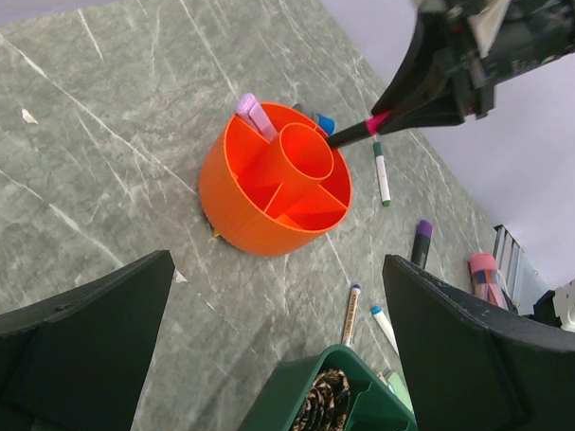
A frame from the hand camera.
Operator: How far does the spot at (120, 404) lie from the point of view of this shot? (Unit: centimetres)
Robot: The camera is 10.7 cm from the spot at (120, 404).
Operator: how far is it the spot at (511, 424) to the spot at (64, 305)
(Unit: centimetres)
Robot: Approximately 9.8 cm.
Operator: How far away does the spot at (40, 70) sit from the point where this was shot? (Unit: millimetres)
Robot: The spot at (40, 70) sits about 354 mm away.
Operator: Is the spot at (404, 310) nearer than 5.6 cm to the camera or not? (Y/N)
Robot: N
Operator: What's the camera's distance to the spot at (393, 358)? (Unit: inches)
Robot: 19.1 in.
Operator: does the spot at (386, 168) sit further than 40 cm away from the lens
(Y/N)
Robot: Y
